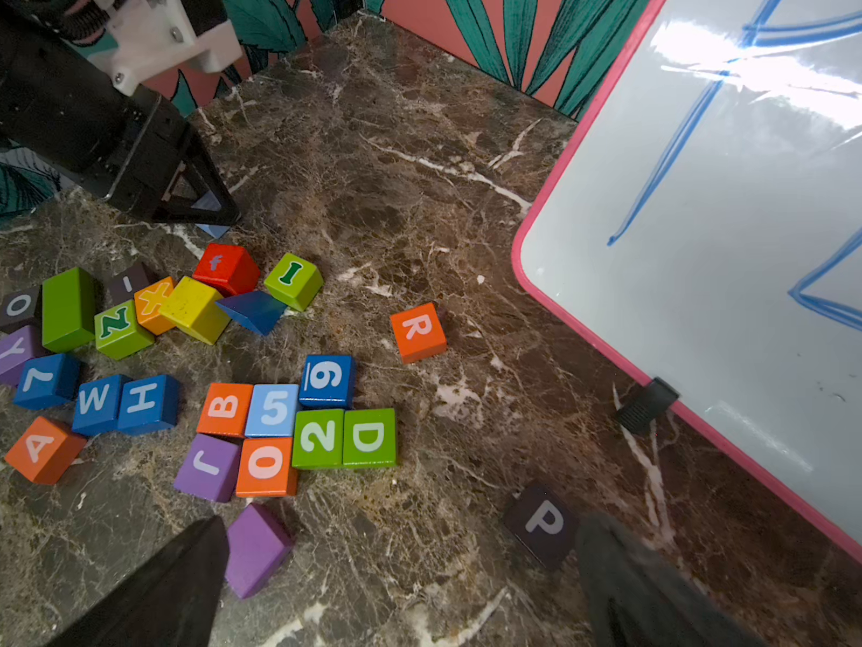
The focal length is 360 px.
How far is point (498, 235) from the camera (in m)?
0.278
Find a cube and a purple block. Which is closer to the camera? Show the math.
Cube: at (50, 376), depth ≈ 24.7 cm
Purple block: at (208, 475), depth ≈ 20.7 cm
Compare the depths: 20.7 < 24.7
Closer to the camera: purple block
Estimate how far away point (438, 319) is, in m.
0.252
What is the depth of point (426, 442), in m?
0.218
